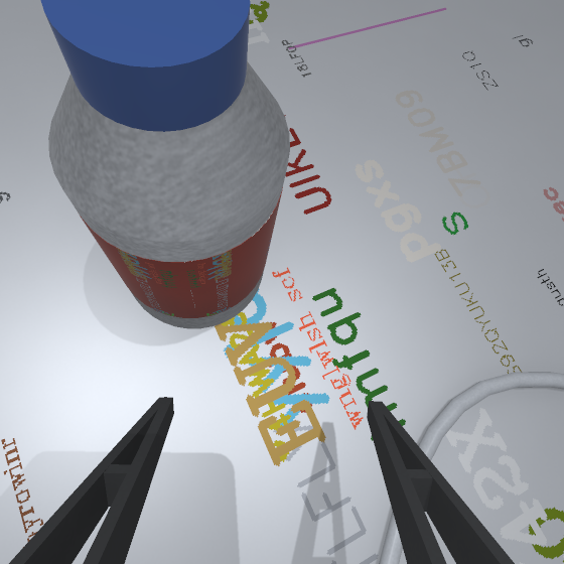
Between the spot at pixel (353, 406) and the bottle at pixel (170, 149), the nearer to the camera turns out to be the bottle at pixel (170, 149).
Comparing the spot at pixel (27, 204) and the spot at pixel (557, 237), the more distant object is the spot at pixel (557, 237).
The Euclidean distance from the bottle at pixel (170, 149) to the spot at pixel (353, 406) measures 11.2 centimeters.
